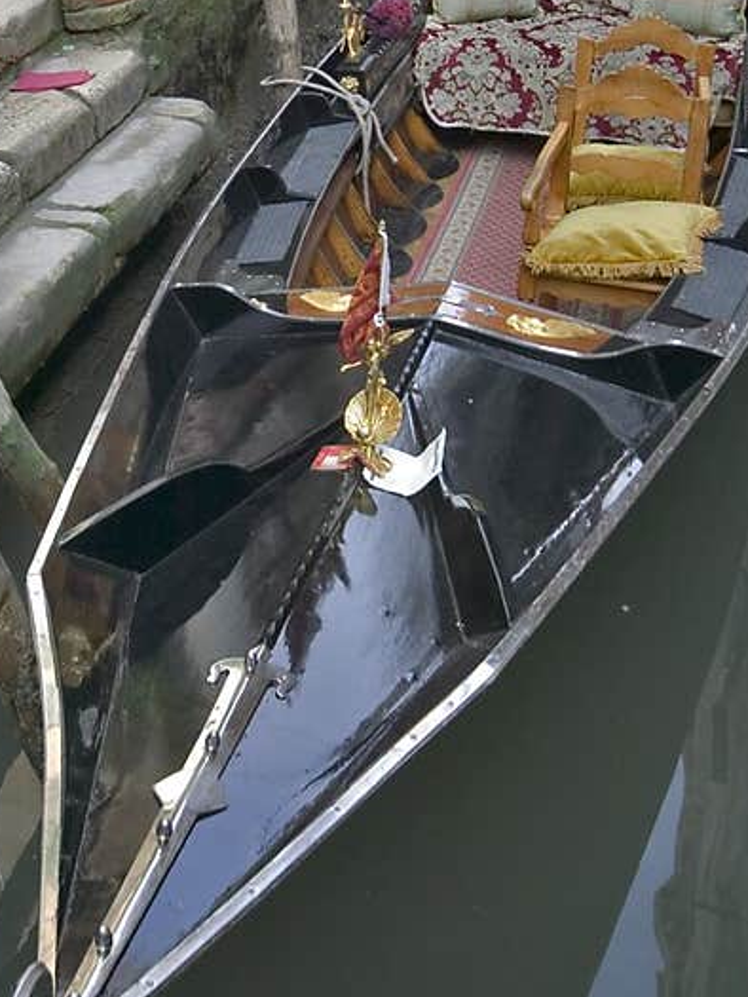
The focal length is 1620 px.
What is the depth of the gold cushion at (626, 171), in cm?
405.1
